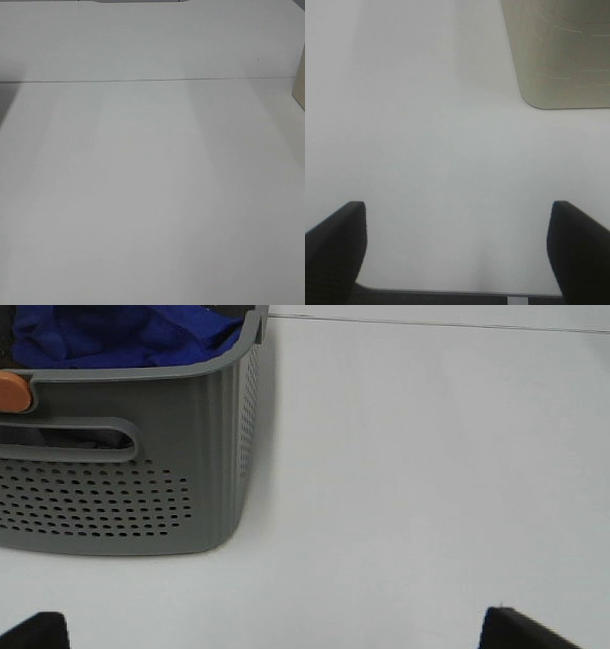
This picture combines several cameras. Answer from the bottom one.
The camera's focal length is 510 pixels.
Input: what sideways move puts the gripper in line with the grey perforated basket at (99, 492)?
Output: I'd say 11.8 centimetres left.
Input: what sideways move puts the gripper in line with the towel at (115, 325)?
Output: I'd say 14.0 centimetres left.
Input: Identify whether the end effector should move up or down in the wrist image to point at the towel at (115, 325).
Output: Go up.
